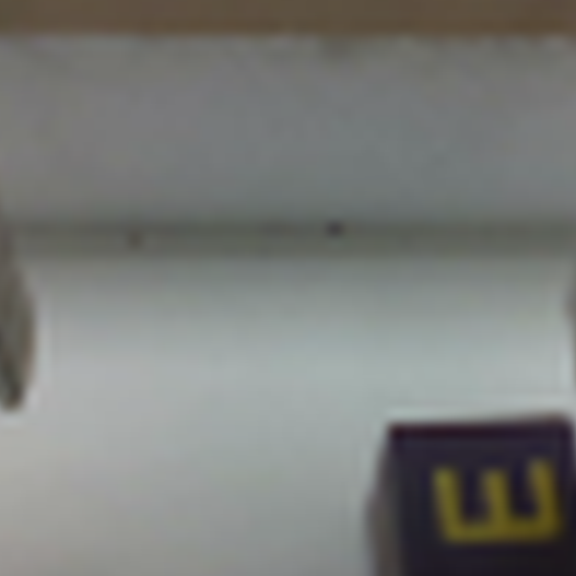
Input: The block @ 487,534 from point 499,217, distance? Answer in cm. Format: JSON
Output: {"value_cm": 10.0}
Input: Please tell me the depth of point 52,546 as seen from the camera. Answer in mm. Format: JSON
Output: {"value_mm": 247}
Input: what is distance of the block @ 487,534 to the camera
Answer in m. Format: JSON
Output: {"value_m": 0.214}
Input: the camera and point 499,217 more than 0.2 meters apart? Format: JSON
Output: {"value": true}
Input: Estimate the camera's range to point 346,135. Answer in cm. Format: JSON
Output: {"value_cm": 26.9}
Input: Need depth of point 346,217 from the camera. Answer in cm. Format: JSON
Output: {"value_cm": 29.1}
